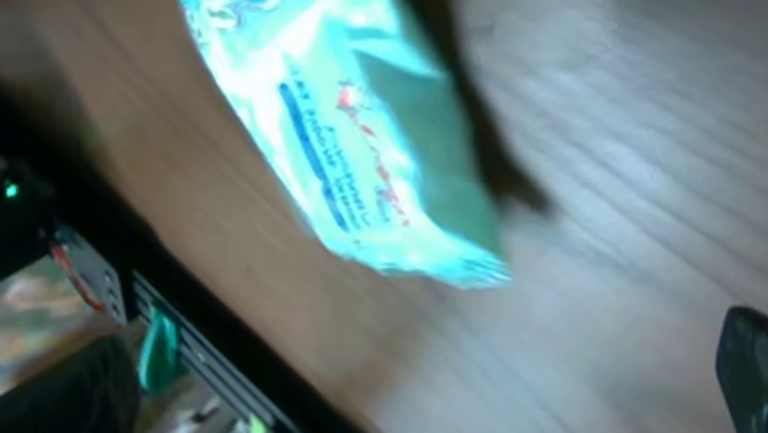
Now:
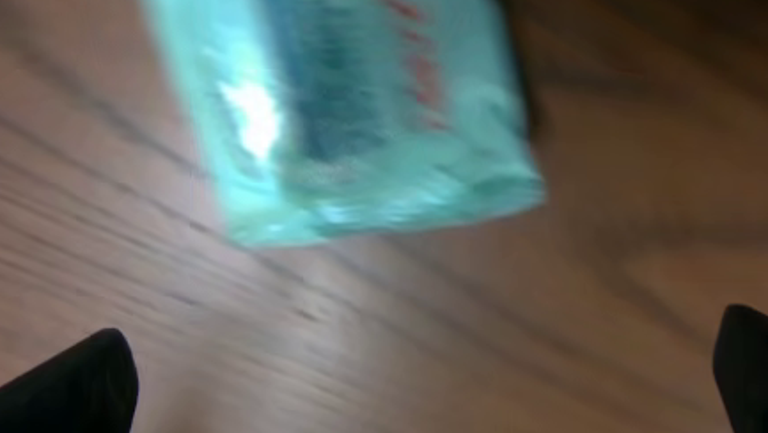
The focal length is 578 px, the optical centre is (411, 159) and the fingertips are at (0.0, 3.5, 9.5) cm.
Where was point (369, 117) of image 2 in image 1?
[360, 206]
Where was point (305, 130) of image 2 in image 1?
[333, 208]
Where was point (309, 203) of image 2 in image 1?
[345, 255]
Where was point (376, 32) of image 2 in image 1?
[352, 144]
